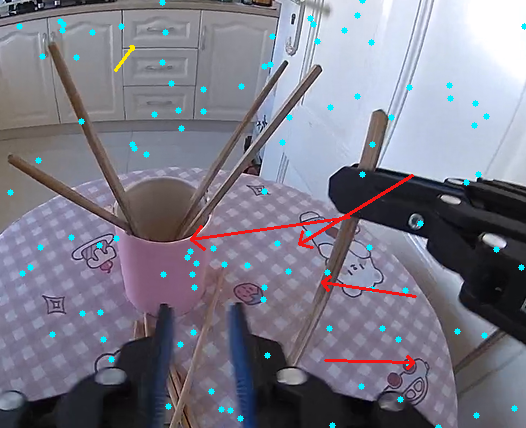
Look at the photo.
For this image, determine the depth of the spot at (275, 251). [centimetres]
The spot at (275, 251) sits about 39.4 cm away.
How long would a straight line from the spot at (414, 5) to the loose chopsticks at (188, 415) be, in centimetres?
Estimated: 62.2 cm.
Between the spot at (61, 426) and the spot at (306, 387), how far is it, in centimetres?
Estimated: 5.7 cm.
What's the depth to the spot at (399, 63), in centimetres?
49.7 cm or so.
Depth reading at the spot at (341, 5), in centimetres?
It's 60.5 cm away.
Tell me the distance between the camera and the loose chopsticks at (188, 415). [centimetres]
Approximately 23.5 cm.
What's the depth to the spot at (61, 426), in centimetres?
I'd say 5.0 cm.
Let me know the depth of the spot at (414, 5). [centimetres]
It's roughly 42.9 cm from the lens.
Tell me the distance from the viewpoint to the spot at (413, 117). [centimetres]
Roughly 51.3 cm.
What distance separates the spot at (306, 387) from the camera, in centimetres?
Maybe 7.4 cm.
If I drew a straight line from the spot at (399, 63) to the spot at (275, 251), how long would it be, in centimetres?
I'd say 38.6 cm.
